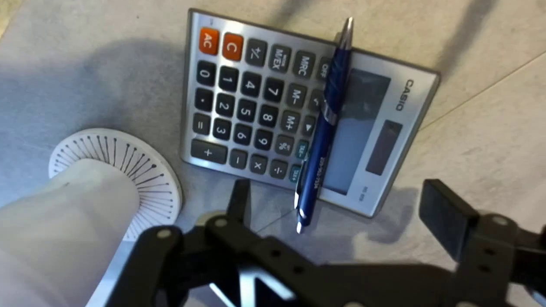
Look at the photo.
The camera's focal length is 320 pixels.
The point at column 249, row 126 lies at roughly 204mm from the camera.
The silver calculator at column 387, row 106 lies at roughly 178mm from the camera.
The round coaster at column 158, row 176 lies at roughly 239mm from the camera.
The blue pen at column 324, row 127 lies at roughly 185mm from the camera.
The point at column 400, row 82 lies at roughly 171mm from the camera.
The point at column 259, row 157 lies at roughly 211mm from the camera.
